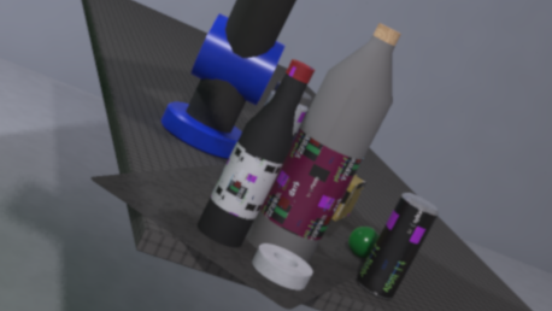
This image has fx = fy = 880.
Operator: Does the spot at pixel (359, 275) lie beyond 50 cm of the camera? Write 1 for yes and 0 for no.
Robot: 1
Operator: Which would the camera see as farther away: the spot at pixel (293, 145) or the spot at pixel (252, 39)? Use a full sentence.
Robot: Depth comparison of the spot at pixel (293, 145) and the spot at pixel (252, 39): the farther is the spot at pixel (252, 39).
Operator: Report the depth value at the bottle located at (254, 162). Roughly is fine. Use a full sentence.
Robot: From the viewpoint of this photo, the bottle located at (254, 162) is 102 cm away.
Operator: The spot at pixel (212, 148) — depth? Roughly is fine. Use a full sentence.
Robot: The z-distance from the camera to the spot at pixel (212, 148) is 139 cm.
Operator: Quick one: depth of the spot at pixel (399, 212)? Roughly is fine. Use a full sentence.
Robot: From the viewpoint of this photo, the spot at pixel (399, 212) is 111 cm away.
Operator: Find the distance between the ball located at (362, 241) and the camera. Roughly is fine. Use a full sentence.
Robot: From the viewpoint of this photo, the ball located at (362, 241) is 123 cm away.
